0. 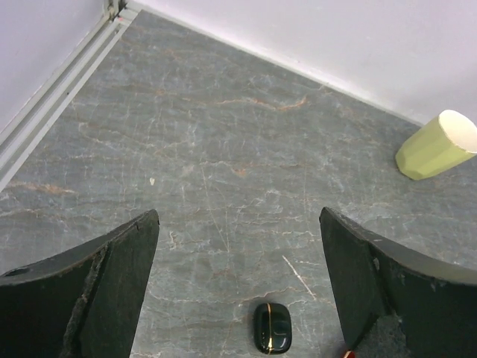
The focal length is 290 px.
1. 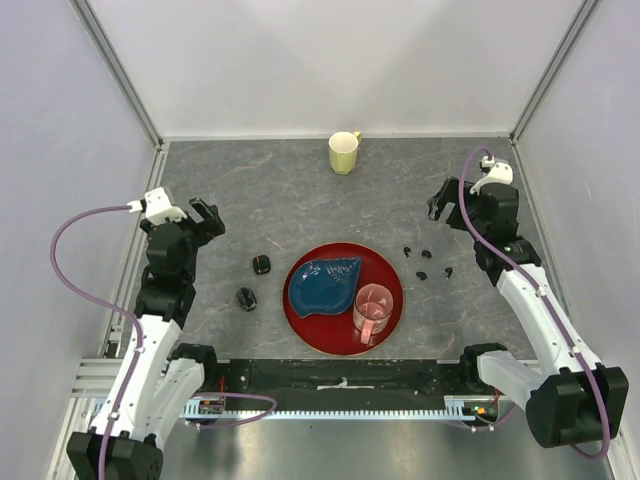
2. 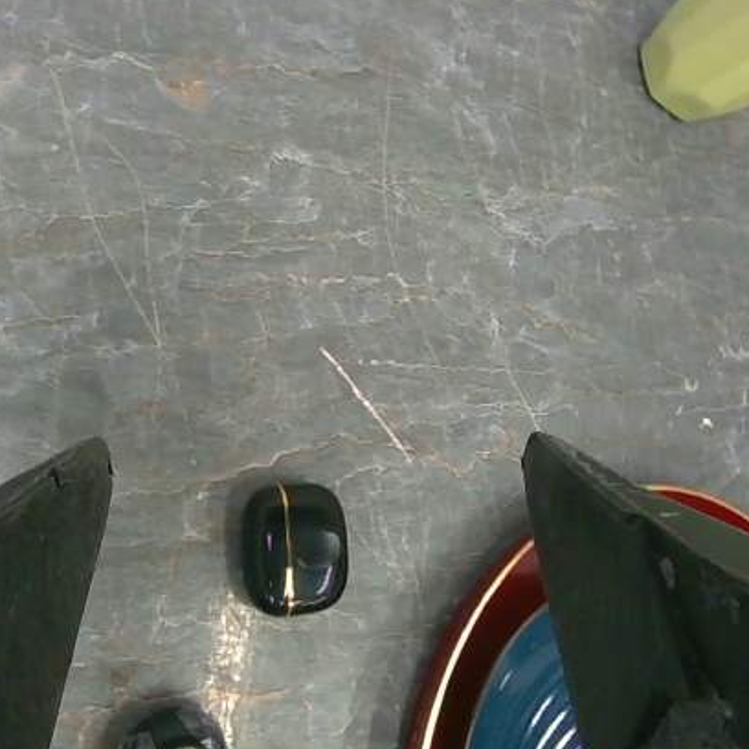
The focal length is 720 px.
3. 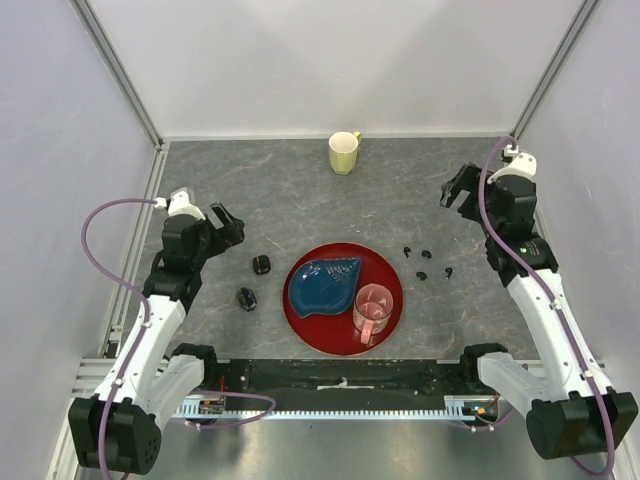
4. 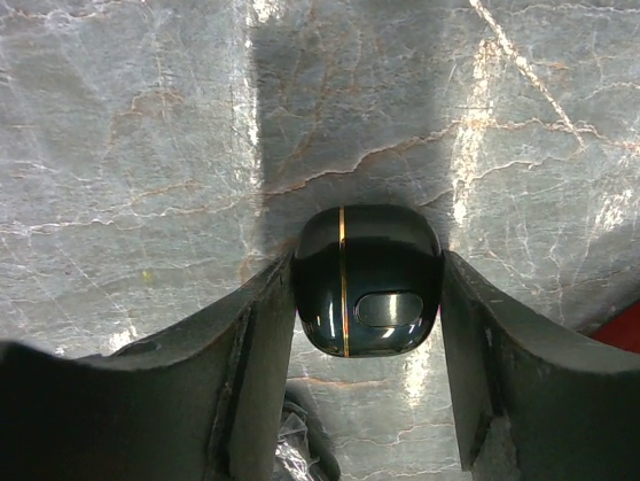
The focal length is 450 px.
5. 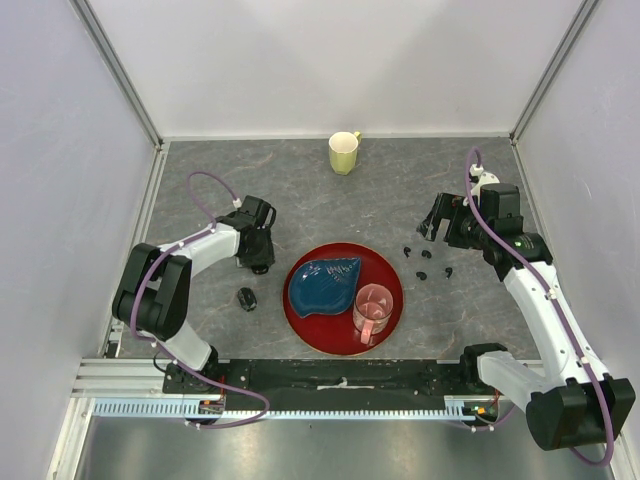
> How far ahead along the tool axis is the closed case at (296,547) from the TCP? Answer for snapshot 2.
About 4.5 cm.
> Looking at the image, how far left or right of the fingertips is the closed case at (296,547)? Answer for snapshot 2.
0.9 cm left.
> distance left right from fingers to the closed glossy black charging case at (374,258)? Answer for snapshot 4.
0.2 cm right.
